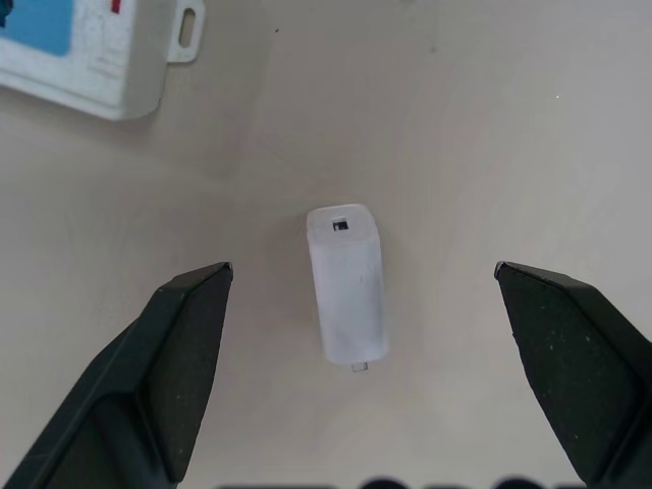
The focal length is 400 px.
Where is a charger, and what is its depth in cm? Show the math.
Position in the image: (348, 287)
Edge pixels: (314, 292), (382, 282)
Apparent size = √((382 − 314)² + (292 − 282)²) = 69 px
Real size ≈ 2.2 cm
Distance = focal length × real size ÷ apparent size = 400 × 2.2 ÷ 69 = 12.8 cm
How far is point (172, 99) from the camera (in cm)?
13.5
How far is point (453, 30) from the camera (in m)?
0.13
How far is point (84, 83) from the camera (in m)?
0.11
